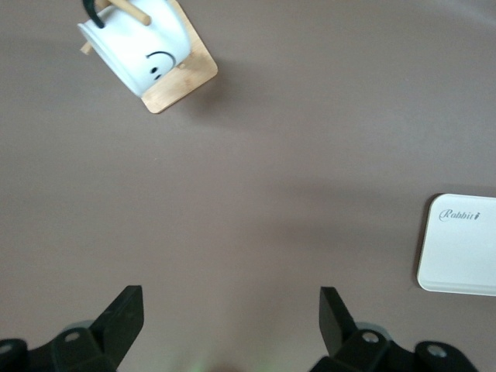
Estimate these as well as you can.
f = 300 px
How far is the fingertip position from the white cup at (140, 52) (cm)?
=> approximately 28.3cm
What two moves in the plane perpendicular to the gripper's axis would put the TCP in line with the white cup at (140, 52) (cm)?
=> left 10.8cm; up 19.5cm
